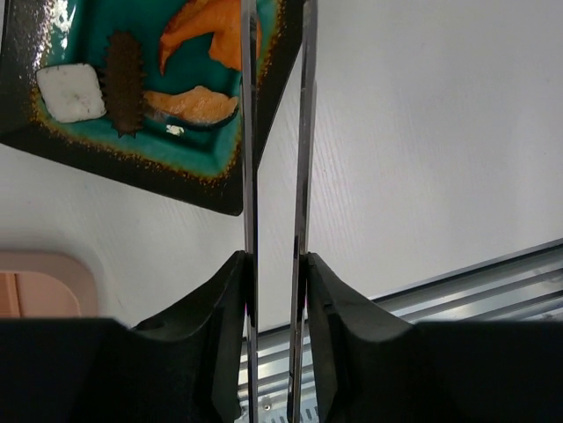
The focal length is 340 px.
- estimated 3D distance, the point at column 333, row 316 to the point at column 129, row 168: 25.7 cm
- dist the point at column 441, row 47 to the point at column 370, row 250: 19.9 cm
- straight-line distance the point at column 127, row 222 to the point at column 153, row 62: 14.5 cm
- the point at column 370, row 250 depth estimate: 35.6 cm
